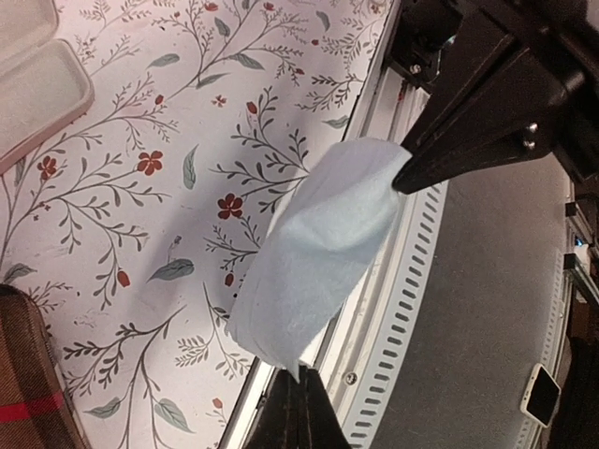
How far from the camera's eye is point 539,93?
0.076m

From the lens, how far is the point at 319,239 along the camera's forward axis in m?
0.101

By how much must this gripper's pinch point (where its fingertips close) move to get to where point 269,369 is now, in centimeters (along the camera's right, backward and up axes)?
(-2.0, -11.3, -5.3)

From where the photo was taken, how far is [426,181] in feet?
0.429

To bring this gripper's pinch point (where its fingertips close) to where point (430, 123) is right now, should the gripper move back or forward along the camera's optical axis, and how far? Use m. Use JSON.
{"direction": "forward", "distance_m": 0.019}

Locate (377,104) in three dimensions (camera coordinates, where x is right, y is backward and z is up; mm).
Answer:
(78, -287, 111)

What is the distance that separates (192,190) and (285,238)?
0.419ft

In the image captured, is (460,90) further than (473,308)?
No

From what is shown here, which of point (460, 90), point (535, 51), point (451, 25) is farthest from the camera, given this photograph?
point (451, 25)

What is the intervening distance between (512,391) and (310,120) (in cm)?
43.7

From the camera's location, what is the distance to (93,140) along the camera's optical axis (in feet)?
0.590

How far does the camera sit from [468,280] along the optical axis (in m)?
0.304

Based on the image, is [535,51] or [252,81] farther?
[252,81]

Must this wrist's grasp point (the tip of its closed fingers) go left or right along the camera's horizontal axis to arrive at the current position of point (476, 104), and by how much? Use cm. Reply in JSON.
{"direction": "right", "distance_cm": 6.3}

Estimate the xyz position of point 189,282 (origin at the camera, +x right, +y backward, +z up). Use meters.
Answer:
(-0.069, -0.195, -0.041)

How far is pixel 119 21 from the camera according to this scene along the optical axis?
195 millimetres

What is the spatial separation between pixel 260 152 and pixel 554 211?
53.8 cm

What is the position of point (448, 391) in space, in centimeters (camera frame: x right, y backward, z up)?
(15.8, -27.3, -17.8)

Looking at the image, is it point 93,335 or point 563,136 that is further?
point 93,335

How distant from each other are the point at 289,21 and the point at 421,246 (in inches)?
9.67

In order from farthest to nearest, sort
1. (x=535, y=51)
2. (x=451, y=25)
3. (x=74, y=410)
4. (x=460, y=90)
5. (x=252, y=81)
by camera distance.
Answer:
(x=451, y=25), (x=252, y=81), (x=74, y=410), (x=460, y=90), (x=535, y=51)

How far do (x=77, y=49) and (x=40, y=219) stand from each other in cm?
13.1

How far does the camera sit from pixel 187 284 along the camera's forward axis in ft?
0.639

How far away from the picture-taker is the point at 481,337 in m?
0.305

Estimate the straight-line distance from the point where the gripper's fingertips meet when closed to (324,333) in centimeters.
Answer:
14.0

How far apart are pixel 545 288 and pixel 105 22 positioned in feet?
2.109

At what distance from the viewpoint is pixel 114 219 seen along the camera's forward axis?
181 millimetres
